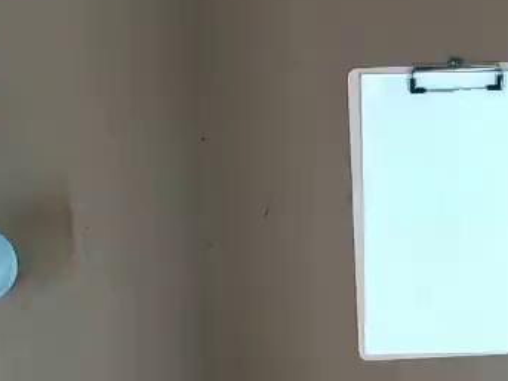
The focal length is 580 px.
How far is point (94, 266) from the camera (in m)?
0.613
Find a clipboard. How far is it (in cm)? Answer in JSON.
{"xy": [456, 141], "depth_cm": 59.7}
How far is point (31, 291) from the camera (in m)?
0.616
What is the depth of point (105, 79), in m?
0.593
